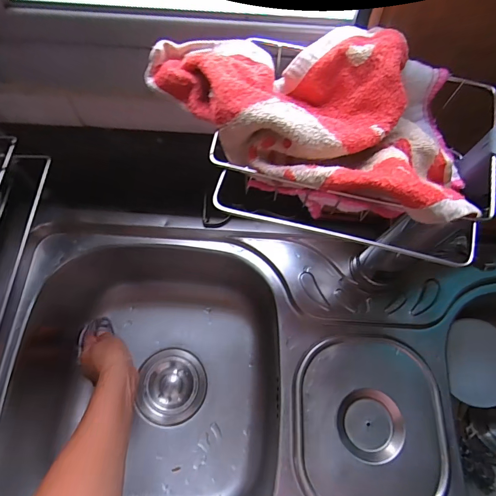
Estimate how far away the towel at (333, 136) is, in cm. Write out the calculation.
Opposite edges: (144, 74), (449, 74)
Actual size ~ 20.3 cm
Size in pixels = 449 - 144 = 305 px
Focal length ~ 370 px
Depth = focal length * actual size / size in pixels = 370 * 20.3 / 305 = 24.6 cm
